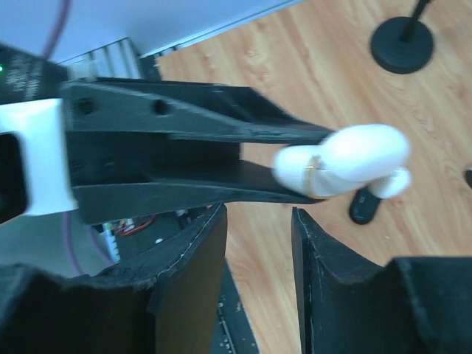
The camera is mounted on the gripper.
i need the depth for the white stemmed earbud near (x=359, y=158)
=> That's 12.1 cm.
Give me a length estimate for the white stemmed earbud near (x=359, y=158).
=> Around 5.7 cm long.
